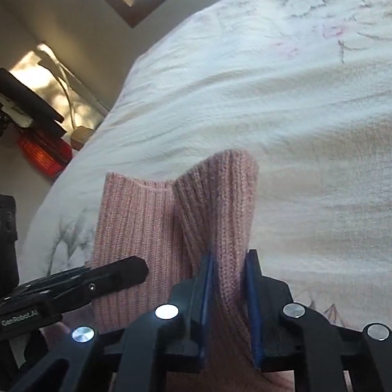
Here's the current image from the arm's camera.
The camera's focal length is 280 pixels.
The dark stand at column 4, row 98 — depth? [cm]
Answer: approx. 150.8 centimeters
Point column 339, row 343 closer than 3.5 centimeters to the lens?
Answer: no
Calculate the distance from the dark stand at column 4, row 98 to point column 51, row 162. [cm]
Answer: approx. 63.7 centimeters
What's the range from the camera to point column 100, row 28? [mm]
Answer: approx. 1769 millimeters
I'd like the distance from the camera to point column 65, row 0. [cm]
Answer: approx. 158.9 centimeters
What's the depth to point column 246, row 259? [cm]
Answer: approx. 12.3 centimeters
